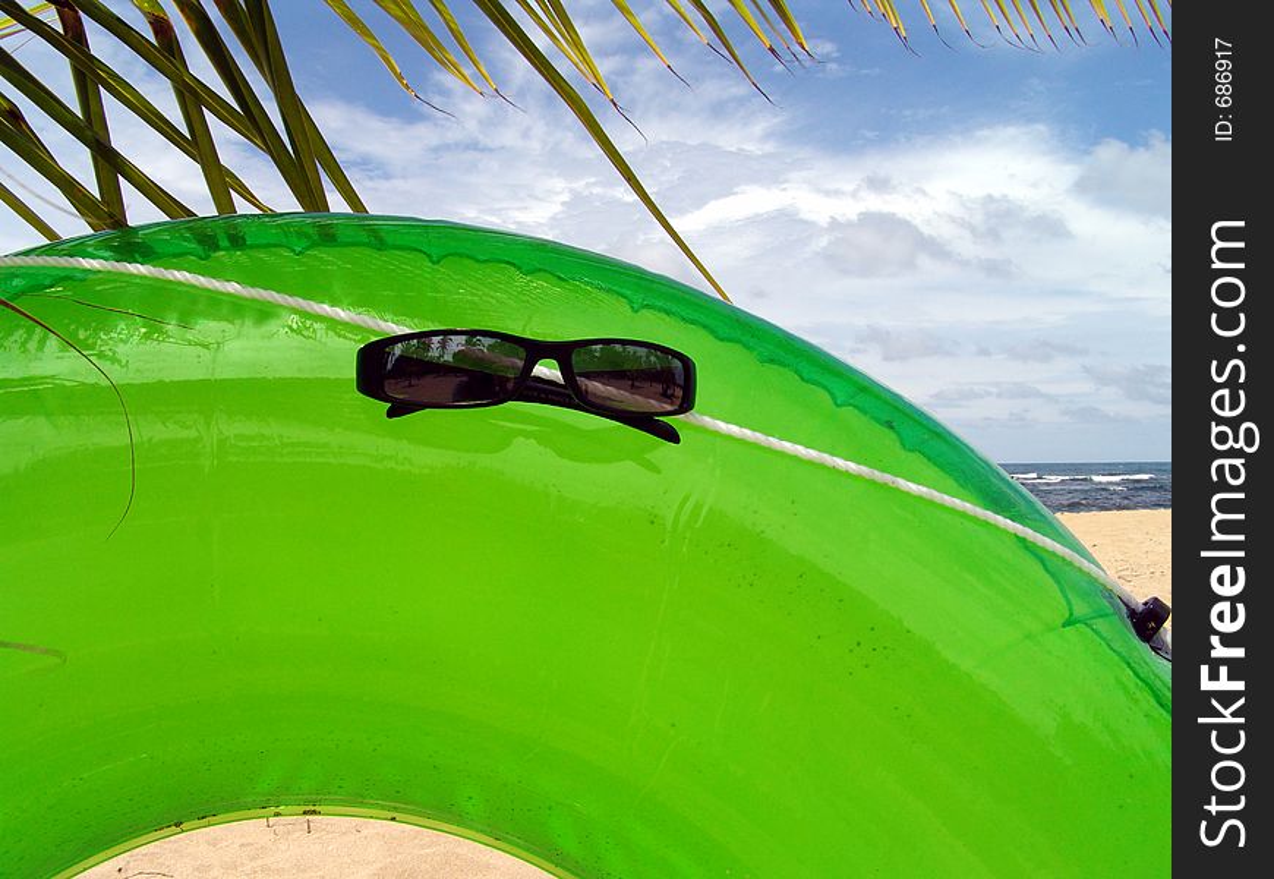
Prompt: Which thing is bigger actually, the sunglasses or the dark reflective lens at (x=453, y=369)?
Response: The sunglasses

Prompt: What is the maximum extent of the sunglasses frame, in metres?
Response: Approximately 0.139 m

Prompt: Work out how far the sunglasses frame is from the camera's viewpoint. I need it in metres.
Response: Approximately 0.514 m

